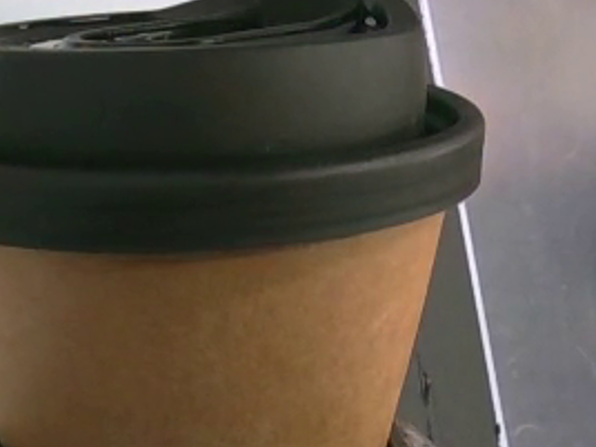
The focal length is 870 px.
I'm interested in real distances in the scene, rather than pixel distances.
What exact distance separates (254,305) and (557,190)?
0.52m

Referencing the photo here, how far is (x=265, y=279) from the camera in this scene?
103mm

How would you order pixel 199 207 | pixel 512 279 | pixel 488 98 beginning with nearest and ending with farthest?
pixel 199 207
pixel 512 279
pixel 488 98

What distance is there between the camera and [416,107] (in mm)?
118

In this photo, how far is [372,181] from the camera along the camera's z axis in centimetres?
10.2

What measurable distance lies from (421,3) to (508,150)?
0.343 feet

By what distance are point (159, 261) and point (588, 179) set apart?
57.5cm

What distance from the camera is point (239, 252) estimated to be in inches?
3.94

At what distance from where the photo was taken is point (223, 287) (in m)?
0.10

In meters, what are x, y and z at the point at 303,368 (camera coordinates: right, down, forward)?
(0.001, 0.019, 0.112)

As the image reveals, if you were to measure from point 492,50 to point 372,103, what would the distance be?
50.7cm

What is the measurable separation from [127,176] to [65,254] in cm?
1.3

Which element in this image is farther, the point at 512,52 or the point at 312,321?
the point at 512,52

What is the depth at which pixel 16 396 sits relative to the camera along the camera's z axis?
11.5 centimetres

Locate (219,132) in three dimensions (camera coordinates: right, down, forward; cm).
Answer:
(-0.9, -1.0, 9.8)

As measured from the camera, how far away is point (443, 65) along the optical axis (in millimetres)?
545

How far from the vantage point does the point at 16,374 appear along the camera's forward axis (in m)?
0.11

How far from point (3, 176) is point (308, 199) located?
0.03 meters

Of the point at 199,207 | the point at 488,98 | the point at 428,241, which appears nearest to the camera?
the point at 199,207

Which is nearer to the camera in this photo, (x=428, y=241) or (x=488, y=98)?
(x=428, y=241)

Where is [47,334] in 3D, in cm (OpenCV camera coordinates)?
(-3.2, 1.4, 10.6)

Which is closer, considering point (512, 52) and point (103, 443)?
point (103, 443)

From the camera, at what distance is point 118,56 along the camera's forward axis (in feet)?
0.31
